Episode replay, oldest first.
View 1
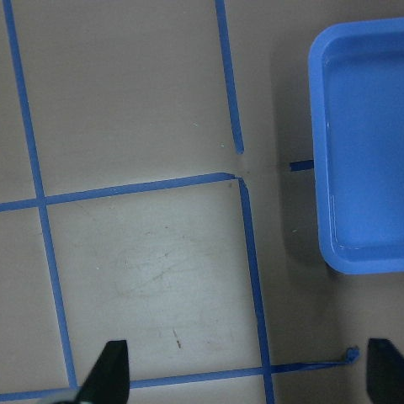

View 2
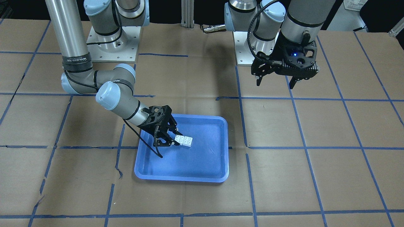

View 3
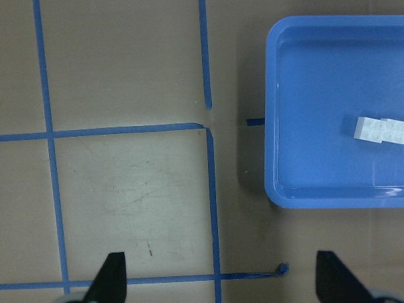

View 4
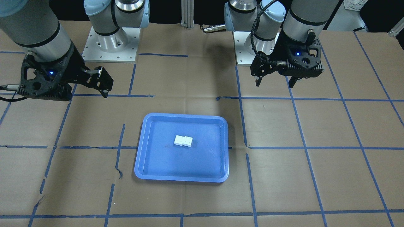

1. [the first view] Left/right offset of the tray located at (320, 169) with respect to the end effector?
9.5 centimeters right
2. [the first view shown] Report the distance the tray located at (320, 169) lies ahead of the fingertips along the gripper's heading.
26.3 centimeters
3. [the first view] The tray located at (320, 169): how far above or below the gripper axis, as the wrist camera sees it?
6.6 centimeters up
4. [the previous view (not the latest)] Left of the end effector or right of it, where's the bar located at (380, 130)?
Right
